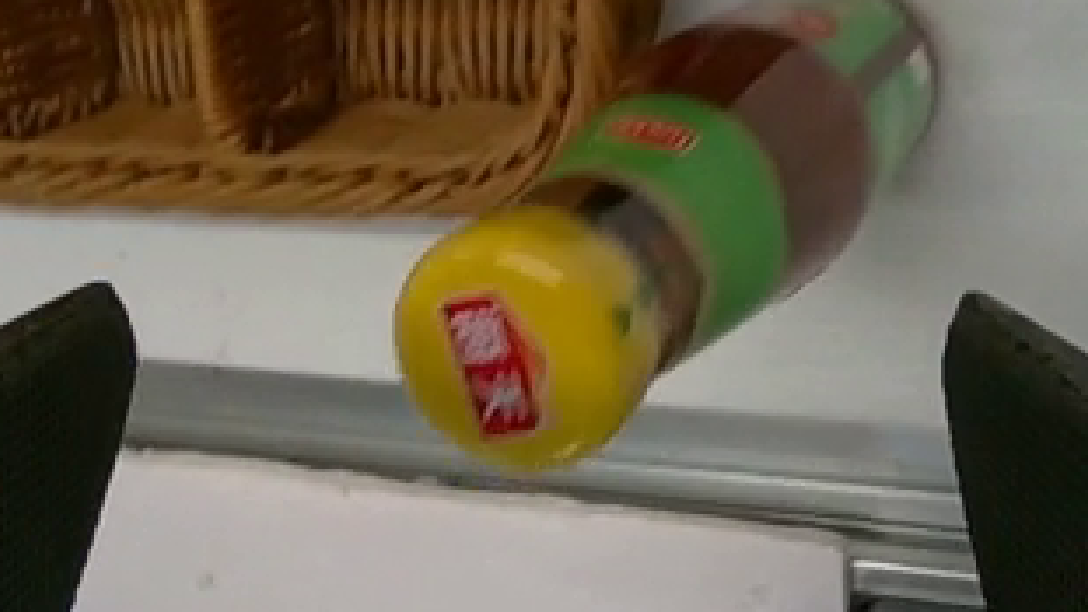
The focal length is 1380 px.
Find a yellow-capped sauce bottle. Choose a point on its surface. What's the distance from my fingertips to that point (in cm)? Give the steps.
Where the fingertips would meet: pixel (534, 323), depth ≈ 14.9 cm
Yellow-capped sauce bottle: pixel (750, 141), depth ≈ 21.7 cm
Forward = object depth - fingertip depth = 21.7 - 14.9 = 6.8 cm
Right of the fingertips ≈ 3.1 cm
Down from the fingertips ≈ -2.1 cm
Straight-line distance = sqrt(forward^2 + right^2 + down^2) = sqrt(6.8^2 + 3.1^2 + (-2.1)^2) = 7.8 cm
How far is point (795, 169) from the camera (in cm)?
22.5
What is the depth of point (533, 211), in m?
0.176
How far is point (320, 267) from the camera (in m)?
0.415
